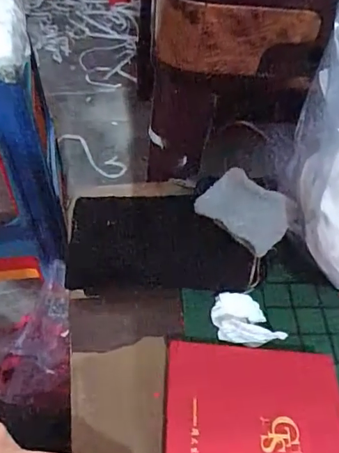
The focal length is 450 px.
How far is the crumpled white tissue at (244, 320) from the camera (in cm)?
42.9
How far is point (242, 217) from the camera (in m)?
0.41
